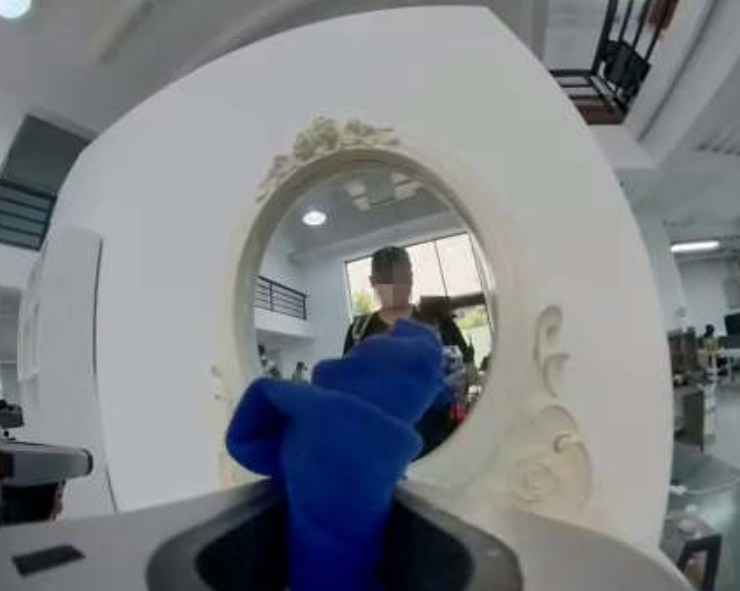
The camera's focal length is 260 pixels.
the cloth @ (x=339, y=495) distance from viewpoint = 6 cm
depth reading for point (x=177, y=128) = 83 cm
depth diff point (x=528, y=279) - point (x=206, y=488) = -13 cm
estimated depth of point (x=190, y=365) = 56 cm
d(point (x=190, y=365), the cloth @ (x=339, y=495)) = 67 cm
